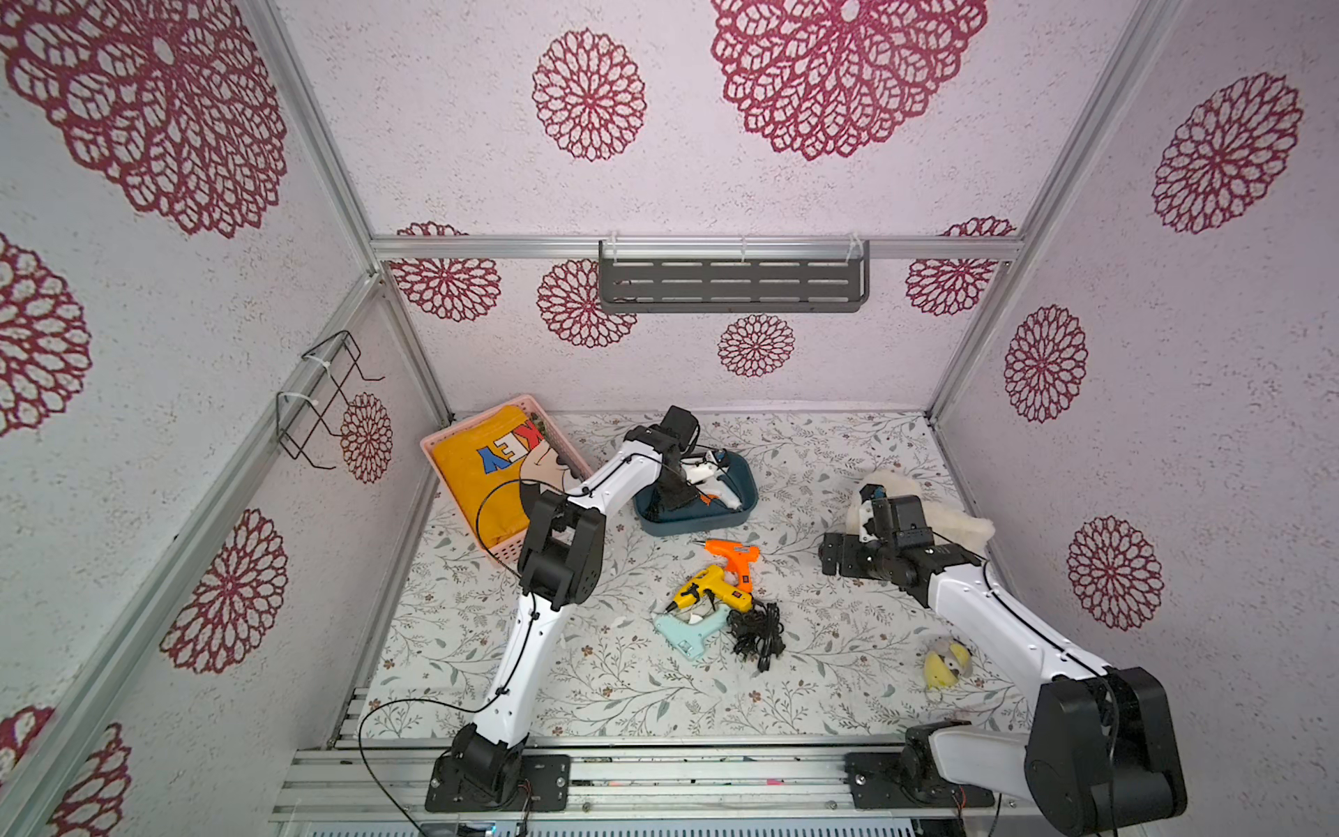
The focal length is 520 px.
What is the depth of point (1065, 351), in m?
0.888
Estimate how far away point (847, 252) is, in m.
0.946
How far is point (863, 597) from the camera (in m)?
0.946
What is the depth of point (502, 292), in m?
1.041
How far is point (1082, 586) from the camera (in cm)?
85.5
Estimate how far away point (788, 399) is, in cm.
127.9
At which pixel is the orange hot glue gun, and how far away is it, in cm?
(738, 556), 97.9 cm
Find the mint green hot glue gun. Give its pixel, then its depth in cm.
(688, 637), 87.8 cm
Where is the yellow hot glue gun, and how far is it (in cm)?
(710, 581), 94.0 cm
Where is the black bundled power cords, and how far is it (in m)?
(757, 632), 0.874 m
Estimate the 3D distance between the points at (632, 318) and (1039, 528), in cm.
88.2
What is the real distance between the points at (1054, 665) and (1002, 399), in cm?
75.1
